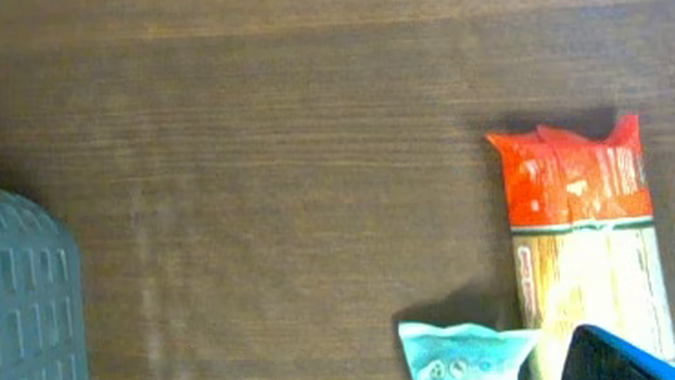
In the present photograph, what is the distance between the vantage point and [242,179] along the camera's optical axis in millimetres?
426

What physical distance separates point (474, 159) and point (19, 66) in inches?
14.00

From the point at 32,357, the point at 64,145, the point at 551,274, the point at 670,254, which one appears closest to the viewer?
the point at 32,357

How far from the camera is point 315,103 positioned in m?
0.43

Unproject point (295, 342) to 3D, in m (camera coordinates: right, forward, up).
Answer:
(-0.030, 0.415, -0.105)

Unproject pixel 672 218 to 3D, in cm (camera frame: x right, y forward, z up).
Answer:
(21.3, 40.4, -1.7)

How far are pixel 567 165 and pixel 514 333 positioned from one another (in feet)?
0.35

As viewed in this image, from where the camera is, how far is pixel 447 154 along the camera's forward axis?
41.7cm

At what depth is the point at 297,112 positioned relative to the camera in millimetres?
426

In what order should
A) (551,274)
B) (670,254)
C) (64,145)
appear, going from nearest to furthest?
(551,274)
(670,254)
(64,145)

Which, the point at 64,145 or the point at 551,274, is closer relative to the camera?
the point at 551,274

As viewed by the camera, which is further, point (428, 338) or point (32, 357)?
point (428, 338)

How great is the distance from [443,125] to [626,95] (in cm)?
12.0

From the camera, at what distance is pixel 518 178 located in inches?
15.16

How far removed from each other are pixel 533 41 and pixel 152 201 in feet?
0.96

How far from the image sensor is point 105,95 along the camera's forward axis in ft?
1.44

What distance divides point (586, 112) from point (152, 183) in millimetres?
307

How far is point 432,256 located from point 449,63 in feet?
0.44

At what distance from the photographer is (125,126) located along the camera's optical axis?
1.427 feet

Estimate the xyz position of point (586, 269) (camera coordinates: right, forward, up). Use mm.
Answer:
(145, 367, -46)

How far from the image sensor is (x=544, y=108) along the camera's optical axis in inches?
16.32

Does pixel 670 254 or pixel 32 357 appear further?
pixel 670 254

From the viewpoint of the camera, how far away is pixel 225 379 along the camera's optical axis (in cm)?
41.6
